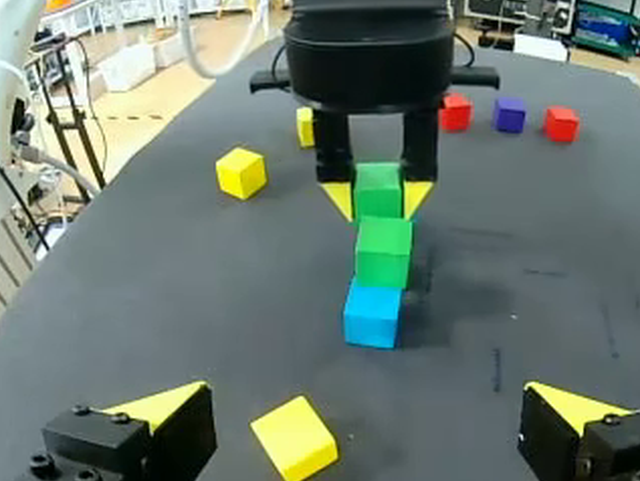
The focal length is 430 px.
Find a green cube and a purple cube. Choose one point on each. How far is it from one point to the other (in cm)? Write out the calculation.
Green cube: pixel (384, 239), depth ≈ 23.8 cm
Purple cube: pixel (511, 112), depth ≈ 44.2 cm
Difference across the image ≈ 20.0 cm
Depth difference = 44.2 - 23.8 = 20.4 cm
Distance = sqrt(difference across the image^2 + depth difference^2) = sqrt(20.0^2 + 20.4^2) = 28.6 cm
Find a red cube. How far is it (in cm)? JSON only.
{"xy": [560, 118], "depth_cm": 43.3}
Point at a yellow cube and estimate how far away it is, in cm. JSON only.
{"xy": [299, 445], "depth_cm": 17.8}
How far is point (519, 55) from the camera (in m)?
0.671
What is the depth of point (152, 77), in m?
2.625
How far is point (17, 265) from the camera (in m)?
0.487
